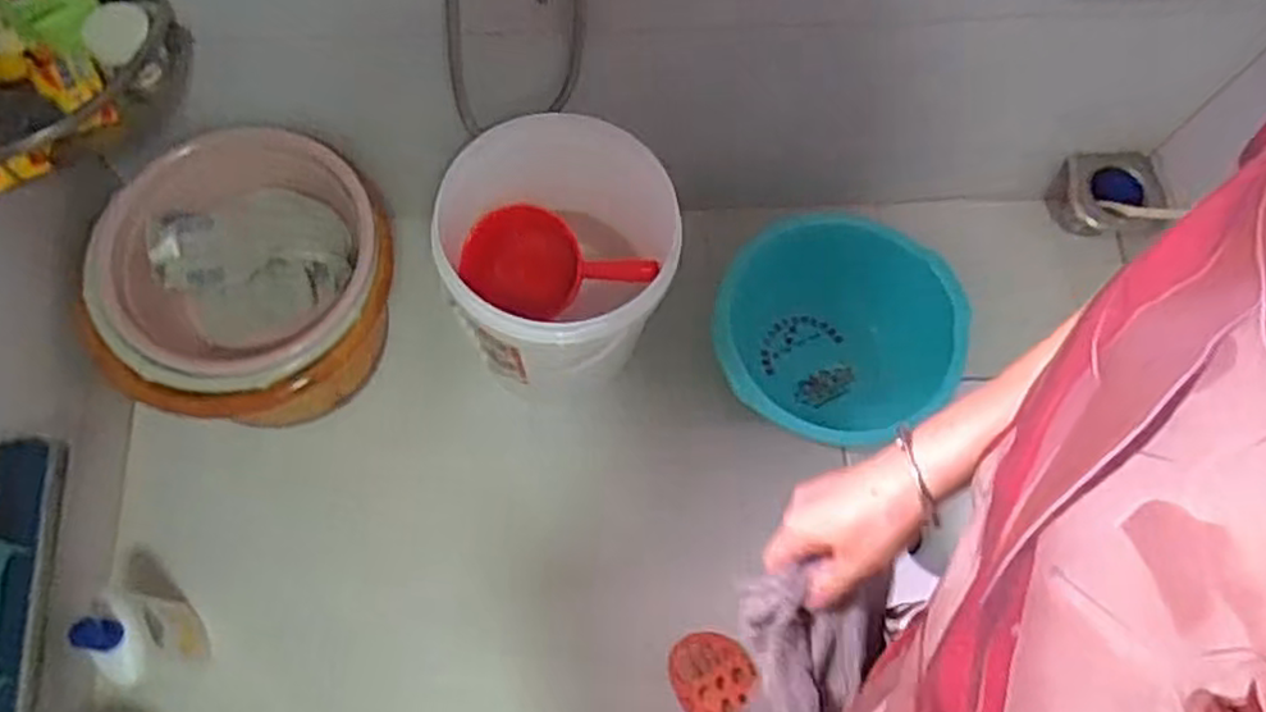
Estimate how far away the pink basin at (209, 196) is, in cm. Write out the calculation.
Endpoints: (86, 249), (390, 249)
Actual span ≈ 39.6 cm
Span in the image = 390 − 86 = 304 px
Focal length ≈ 860 px
Depth = focal length × actual span ÷ span in the image = 860 × 39.6 ÷ 304 = 112.0 cm
